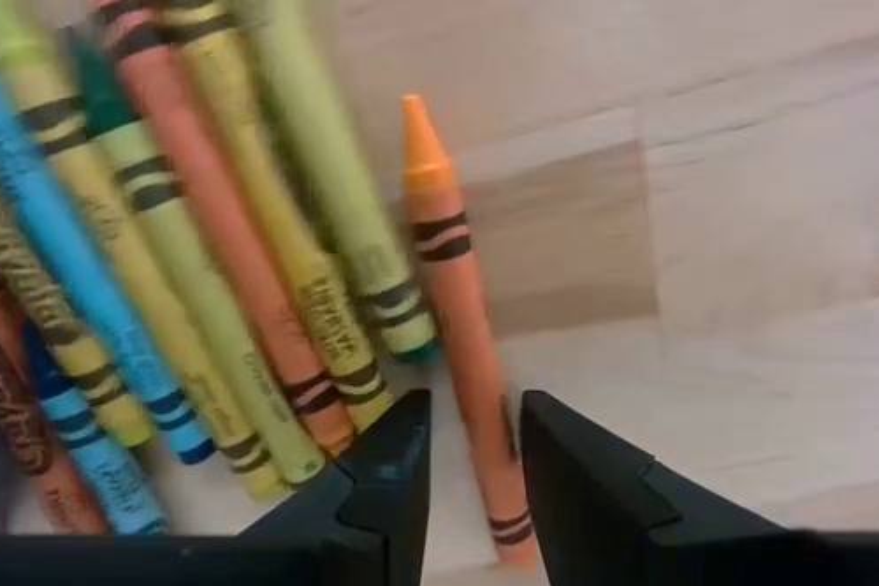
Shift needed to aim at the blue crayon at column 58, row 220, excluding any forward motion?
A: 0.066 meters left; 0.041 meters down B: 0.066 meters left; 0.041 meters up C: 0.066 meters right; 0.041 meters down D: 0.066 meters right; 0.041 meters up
B
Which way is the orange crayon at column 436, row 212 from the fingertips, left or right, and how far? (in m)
0.009 meters left
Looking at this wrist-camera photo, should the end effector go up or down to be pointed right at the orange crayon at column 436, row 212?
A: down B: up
B
